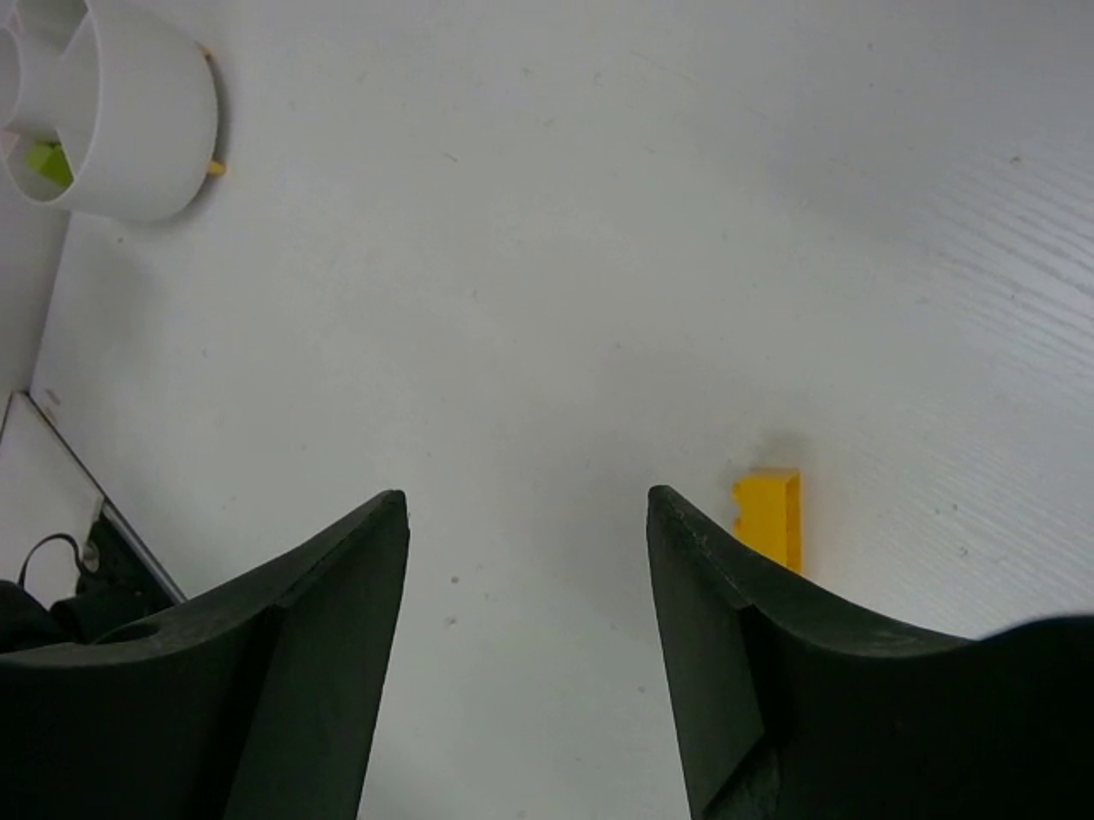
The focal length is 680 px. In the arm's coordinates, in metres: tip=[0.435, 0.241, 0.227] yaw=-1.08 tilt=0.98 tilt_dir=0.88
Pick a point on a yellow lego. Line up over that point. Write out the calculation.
Yellow lego: at (770, 494)
Spot straight below the gripper: (746, 452)
Offset right in the picture ≈ 0.017 m
Offset up in the picture ≈ -0.016 m
Picture right, in the arm's axes = (cos(yaw), sin(yaw)) = (cos(-1.08), sin(-1.08)) = (0.471, -0.882)
Picture up, in the arm's axes = (-sin(yaw), cos(yaw)) = (0.882, 0.471)
Move = offset right × picture right + offset up × picture up = 0.017 × (0.471, -0.882) + (-0.016) × (0.882, 0.471) = (-0.006, -0.023) m
Target = tip + move = (0.435, 0.241) + (-0.006, -0.023) = (0.429, 0.218) m
Distance to move = √((-0.006)² + (-0.023)²) = 0.024 m
Lined up before the move (within 0.02 m)? 0.024 ≥ 0.02, so no
